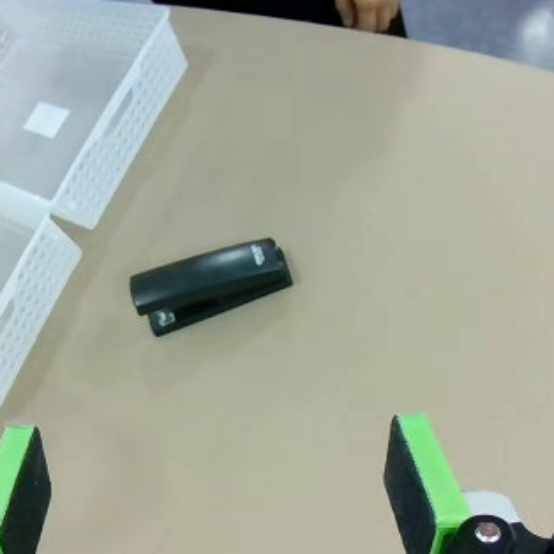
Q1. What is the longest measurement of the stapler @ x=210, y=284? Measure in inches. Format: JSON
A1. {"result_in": 4.6}

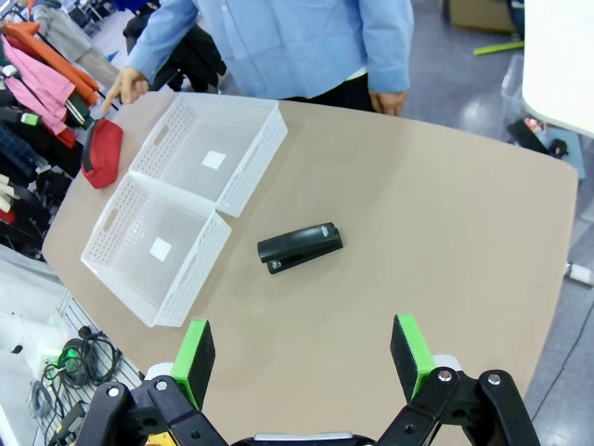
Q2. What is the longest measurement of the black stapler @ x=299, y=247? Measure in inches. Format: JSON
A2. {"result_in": 4.5}

